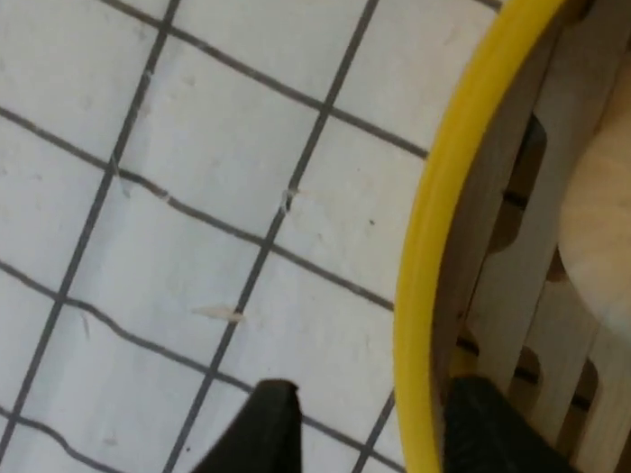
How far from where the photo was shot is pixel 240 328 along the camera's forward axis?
8.78 inches

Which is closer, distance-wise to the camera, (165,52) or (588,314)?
(588,314)

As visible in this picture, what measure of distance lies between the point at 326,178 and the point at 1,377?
0.115 meters

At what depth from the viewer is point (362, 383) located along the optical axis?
21.8 centimetres

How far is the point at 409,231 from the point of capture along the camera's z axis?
15.6cm

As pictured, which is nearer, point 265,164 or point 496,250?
point 496,250

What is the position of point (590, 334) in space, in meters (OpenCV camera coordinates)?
(0.063, 0.023, 0.186)

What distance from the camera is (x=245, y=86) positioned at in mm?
209

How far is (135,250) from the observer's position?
22.5 cm

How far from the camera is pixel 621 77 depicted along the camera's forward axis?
17.6 cm

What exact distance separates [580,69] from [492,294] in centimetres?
5.4

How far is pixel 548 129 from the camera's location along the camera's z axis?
18.0 cm

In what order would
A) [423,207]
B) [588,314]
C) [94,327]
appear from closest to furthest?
1. [423,207]
2. [588,314]
3. [94,327]

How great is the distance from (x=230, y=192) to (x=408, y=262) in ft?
0.239

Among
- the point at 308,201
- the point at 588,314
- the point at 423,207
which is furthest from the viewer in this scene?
the point at 308,201

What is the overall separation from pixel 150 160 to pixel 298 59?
0.161 feet

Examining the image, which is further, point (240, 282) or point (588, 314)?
point (240, 282)

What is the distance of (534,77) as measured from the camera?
0.179 meters

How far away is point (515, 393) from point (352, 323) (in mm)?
46

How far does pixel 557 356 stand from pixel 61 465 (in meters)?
0.147

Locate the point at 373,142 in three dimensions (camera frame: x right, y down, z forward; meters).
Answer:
(0.015, -0.024, 0.205)

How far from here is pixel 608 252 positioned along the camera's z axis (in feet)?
0.490

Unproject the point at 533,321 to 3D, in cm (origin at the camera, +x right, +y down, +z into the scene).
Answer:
(5.0, 2.0, 18.8)
